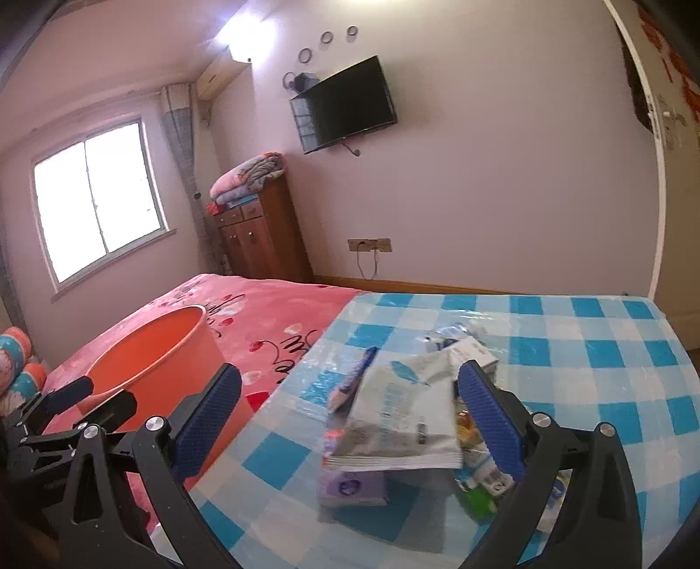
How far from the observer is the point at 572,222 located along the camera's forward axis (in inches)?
36.73

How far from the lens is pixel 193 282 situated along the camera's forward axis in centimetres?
150.8

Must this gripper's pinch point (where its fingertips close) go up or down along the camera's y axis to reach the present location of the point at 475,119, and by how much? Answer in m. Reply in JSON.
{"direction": "up", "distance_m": 0.846}

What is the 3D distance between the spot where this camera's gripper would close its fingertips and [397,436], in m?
0.075

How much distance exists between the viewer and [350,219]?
1.769 metres

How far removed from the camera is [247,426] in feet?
0.868

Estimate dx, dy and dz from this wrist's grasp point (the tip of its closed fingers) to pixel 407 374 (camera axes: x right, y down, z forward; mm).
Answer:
(47, 37, 95)

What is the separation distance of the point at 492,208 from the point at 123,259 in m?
2.922

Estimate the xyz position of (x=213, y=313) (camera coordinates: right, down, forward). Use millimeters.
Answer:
(-506, 85, 892)

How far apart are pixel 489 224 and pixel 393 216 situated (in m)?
0.573

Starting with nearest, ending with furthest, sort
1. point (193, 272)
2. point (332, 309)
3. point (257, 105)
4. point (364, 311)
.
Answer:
point (364, 311) < point (332, 309) < point (257, 105) < point (193, 272)

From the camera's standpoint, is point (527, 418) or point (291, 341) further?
point (291, 341)

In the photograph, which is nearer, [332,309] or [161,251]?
[332,309]

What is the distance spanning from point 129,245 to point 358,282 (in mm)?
2209

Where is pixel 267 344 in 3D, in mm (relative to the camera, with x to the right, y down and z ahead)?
(-209, 135, 640)

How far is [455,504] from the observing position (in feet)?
0.487

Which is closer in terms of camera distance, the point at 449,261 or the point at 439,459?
the point at 439,459

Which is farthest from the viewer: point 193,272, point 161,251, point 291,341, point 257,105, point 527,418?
point 193,272

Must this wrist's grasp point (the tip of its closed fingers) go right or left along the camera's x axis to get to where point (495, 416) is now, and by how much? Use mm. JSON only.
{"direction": "right", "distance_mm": 48}

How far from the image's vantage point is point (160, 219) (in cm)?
214.2

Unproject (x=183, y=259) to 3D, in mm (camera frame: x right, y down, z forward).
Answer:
(-1705, -310, 2352)

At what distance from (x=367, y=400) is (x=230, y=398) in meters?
0.125

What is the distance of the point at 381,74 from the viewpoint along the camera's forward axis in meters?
1.050

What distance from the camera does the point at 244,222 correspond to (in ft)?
6.666

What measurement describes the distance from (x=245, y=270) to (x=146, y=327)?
7.138 ft

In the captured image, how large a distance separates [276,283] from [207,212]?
2.005 metres

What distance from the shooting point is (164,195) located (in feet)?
6.866
